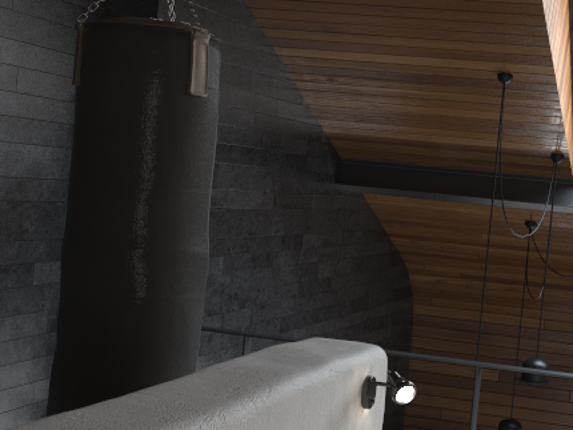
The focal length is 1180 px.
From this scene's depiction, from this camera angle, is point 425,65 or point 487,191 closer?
point 425,65

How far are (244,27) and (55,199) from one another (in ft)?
4.65

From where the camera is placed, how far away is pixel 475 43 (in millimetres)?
5317

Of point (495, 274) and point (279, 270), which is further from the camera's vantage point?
point (495, 274)

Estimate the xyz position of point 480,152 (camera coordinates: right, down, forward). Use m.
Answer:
(1.07, -0.35, 6.46)

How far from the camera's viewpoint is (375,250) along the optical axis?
25.9 feet

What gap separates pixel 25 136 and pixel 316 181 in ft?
8.46

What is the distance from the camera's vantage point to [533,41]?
5178 millimetres

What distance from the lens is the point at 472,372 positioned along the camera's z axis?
893cm

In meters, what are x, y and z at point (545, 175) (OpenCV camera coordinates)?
(1.46, -0.23, 6.55)

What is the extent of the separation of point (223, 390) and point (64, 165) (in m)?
2.36

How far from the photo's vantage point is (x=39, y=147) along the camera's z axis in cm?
437

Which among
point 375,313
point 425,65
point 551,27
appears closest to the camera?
point 551,27

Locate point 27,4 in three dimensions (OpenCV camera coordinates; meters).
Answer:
(-0.88, -0.72, 4.21)

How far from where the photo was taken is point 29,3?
13.9 feet

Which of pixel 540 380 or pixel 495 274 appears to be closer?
pixel 540 380

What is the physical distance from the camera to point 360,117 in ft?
20.9

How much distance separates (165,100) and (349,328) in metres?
4.21

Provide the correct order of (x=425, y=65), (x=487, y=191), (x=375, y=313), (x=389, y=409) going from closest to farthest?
(x=425, y=65)
(x=487, y=191)
(x=375, y=313)
(x=389, y=409)

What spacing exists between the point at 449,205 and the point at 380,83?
1.63 metres

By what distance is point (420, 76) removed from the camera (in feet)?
18.9

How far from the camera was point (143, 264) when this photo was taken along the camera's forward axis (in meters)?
3.52

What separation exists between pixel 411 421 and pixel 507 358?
0.91 meters
